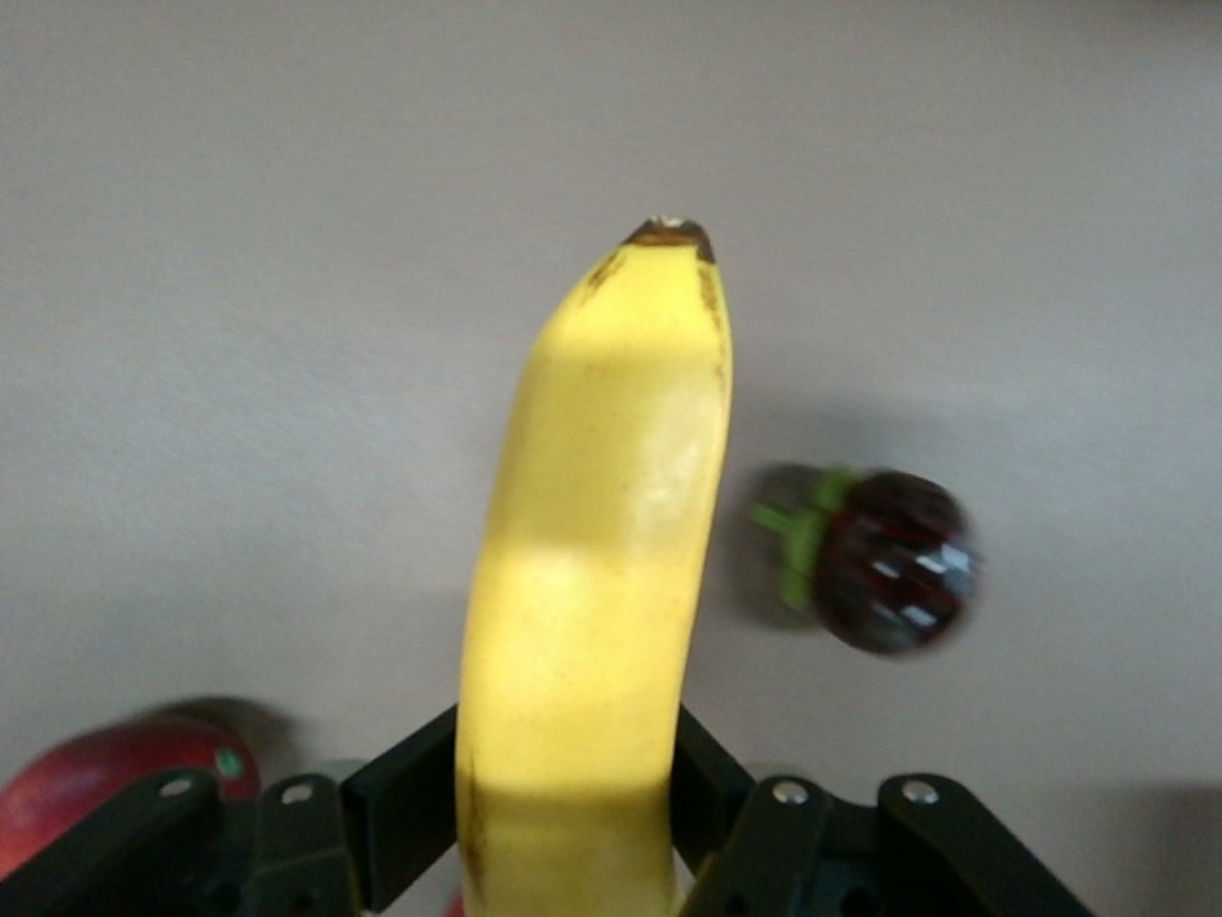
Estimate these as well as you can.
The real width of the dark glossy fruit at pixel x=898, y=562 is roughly 0.05 metres.
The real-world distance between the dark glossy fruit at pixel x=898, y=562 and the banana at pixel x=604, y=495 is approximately 0.16 metres.
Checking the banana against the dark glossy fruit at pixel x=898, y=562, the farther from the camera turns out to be the dark glossy fruit.
